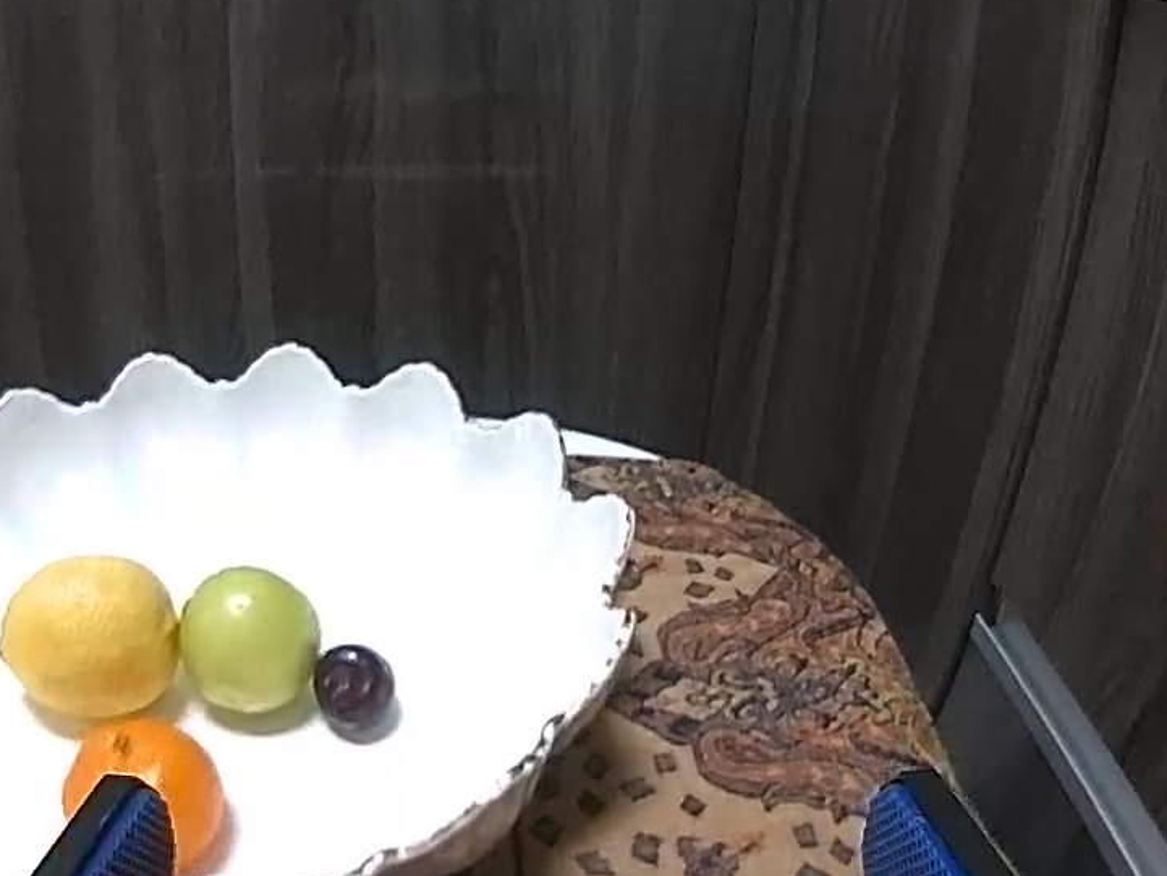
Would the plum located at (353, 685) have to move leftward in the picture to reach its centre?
no
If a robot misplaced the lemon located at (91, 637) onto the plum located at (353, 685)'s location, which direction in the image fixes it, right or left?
left
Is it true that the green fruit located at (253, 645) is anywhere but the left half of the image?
no
